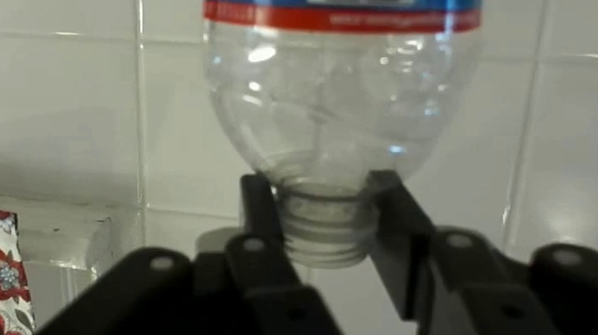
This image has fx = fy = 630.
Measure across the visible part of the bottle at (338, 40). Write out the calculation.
Real size ≈ 5.7 cm
Endpoints: (205, 35), (479, 46)
Size in the image = √((479 - 205)² + (46 - 35)²) = 274 px
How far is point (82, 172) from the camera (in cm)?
41.4
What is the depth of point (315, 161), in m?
0.136
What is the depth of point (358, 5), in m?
0.115
